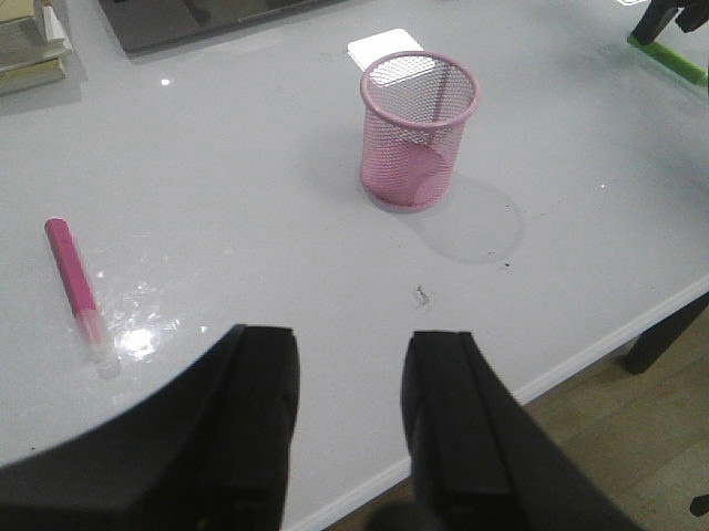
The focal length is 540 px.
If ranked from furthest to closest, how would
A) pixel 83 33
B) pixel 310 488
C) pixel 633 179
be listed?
pixel 83 33 > pixel 633 179 > pixel 310 488

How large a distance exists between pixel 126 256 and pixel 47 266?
0.193 feet

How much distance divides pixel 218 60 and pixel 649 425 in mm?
1060

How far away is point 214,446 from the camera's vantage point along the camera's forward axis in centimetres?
7.9

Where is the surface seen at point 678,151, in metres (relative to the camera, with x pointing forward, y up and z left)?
(0.514, 0.084, -0.303)

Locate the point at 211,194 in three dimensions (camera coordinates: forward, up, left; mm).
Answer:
(468, 40, 124)

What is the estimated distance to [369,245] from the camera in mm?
440

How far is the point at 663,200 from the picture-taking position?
1.566ft

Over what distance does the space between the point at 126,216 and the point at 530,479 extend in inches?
17.22

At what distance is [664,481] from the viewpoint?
40.71 inches

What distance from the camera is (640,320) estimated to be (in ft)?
1.337

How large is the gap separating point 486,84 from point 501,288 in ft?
0.810

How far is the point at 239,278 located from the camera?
16.48 inches

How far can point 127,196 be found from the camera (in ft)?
1.522

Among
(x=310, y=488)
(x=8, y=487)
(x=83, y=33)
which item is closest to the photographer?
(x=8, y=487)

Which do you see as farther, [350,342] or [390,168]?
[390,168]

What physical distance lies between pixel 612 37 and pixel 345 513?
574mm

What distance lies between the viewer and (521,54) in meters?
0.597

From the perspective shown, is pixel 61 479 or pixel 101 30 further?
pixel 101 30

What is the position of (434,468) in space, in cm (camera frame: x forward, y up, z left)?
(8.0, -3.3, -1.2)

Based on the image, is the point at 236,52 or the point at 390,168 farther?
the point at 236,52

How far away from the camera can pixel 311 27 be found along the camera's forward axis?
2.023ft

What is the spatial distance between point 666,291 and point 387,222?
22.2 centimetres
